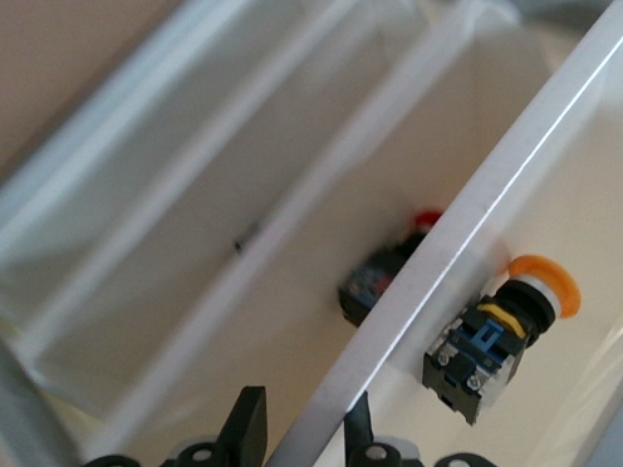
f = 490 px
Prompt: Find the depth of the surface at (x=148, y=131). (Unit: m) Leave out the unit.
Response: 0.264

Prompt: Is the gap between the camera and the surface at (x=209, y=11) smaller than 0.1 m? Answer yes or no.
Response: No.

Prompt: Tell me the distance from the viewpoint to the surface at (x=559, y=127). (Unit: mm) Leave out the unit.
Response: 182

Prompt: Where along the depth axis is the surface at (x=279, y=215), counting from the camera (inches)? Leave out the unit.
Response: 7.3

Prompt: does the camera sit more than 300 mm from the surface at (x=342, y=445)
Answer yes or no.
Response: No.

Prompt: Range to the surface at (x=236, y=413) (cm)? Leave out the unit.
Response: 14.4

